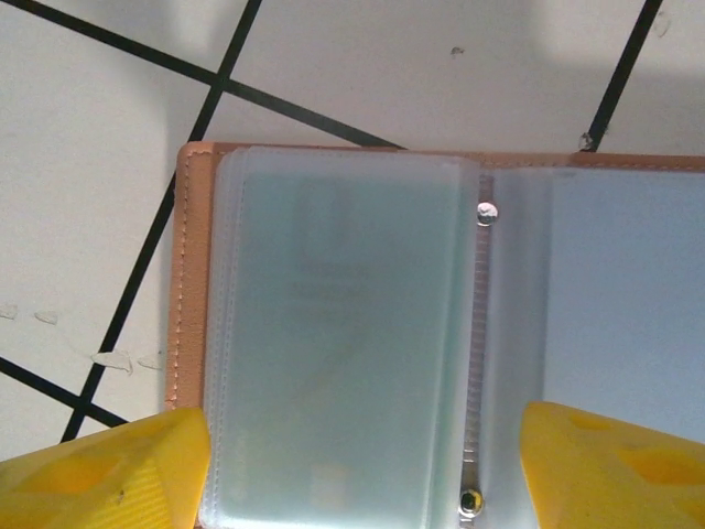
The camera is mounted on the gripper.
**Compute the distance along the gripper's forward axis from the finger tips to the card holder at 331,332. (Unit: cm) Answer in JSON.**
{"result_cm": 2.1}

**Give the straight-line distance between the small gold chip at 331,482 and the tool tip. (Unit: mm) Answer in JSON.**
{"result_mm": 23}

